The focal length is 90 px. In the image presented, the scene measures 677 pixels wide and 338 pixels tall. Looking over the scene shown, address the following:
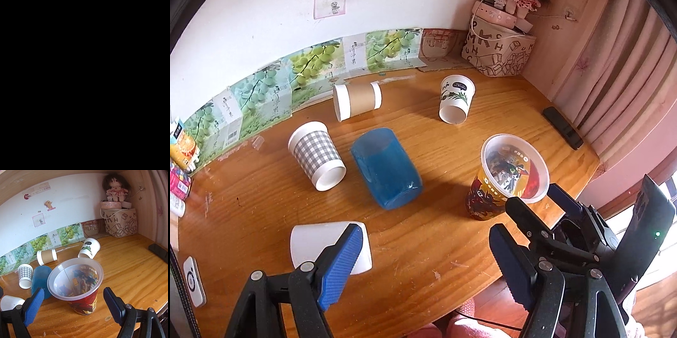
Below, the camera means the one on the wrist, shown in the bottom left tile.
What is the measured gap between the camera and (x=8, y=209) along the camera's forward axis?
0.342 m

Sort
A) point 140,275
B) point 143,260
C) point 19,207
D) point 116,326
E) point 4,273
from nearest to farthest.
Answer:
1. point 116,326
2. point 140,275
3. point 143,260
4. point 19,207
5. point 4,273

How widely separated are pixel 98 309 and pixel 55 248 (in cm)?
44.5

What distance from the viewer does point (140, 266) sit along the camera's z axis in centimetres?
26.2

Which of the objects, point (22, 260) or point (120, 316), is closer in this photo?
point (120, 316)

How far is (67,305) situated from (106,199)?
613mm

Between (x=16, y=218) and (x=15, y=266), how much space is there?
0.316 meters

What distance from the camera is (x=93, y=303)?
0.141 meters

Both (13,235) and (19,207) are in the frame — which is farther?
(13,235)

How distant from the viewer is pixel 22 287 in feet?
0.825

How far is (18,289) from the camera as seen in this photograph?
0.271m

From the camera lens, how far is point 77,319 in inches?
6.31

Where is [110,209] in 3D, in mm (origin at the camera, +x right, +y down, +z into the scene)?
(150, -247, 424)

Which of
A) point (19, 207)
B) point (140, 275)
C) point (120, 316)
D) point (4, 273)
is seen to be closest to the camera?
point (120, 316)

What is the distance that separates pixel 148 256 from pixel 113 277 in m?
0.199

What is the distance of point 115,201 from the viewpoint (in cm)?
42.5

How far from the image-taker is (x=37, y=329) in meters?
0.135

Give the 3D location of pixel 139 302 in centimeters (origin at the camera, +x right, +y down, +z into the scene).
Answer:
(14.3, 11.1, 16.1)

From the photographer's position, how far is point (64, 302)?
0.672 ft

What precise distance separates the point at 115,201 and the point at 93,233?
26.9 cm

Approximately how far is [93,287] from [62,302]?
0.152 m

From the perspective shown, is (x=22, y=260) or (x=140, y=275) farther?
(x=22, y=260)

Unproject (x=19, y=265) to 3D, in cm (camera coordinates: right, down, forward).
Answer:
(-42.0, 6.1, 45.7)
